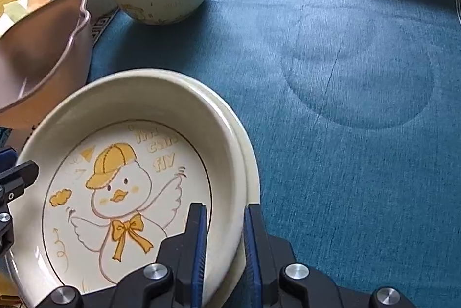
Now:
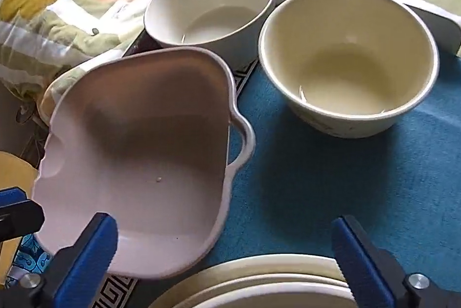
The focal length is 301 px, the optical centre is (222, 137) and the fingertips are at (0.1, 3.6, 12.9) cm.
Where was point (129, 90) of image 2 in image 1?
[37, 33]
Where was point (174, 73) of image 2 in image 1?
[61, 14]
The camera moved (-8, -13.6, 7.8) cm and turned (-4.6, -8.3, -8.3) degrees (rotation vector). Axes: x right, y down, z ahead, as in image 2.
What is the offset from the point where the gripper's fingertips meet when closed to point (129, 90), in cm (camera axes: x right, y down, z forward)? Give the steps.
In image 1: (37, 33)
Lens distortion: too large to triangulate
Depth by eye ≈ 22.4 cm
Right of the camera ≈ -7.2 cm
Down from the camera ≈ -3.6 cm
From the fingertips = (right, down, depth) − fingertips = (-7.2, -3.6, 22.4) − (0.1, 3.6, 12.9) = (-7.3, -7.2, 9.5) cm
If I closed now, would that point be between the fingertips? no
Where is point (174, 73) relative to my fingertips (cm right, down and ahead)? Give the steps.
In image 1: (61, 14)
Lens distortion: too large to triangulate
Depth by eye ≈ 20.7 cm
Right of the camera = (x − centre x) × depth / focal length = (174 − 222) × 20.7 / 301 = -3.3 cm
Down from the camera = (y − centre y) × depth / focal length = (73 − 137) × 20.7 / 301 = -4.4 cm
From the fingertips = (right, down, depth) − fingertips = (-3.3, -4.4, 20.7) − (0.1, 3.6, 12.9) = (-3.4, -8.0, 7.8) cm
If I closed now, would that point be between the fingertips? no
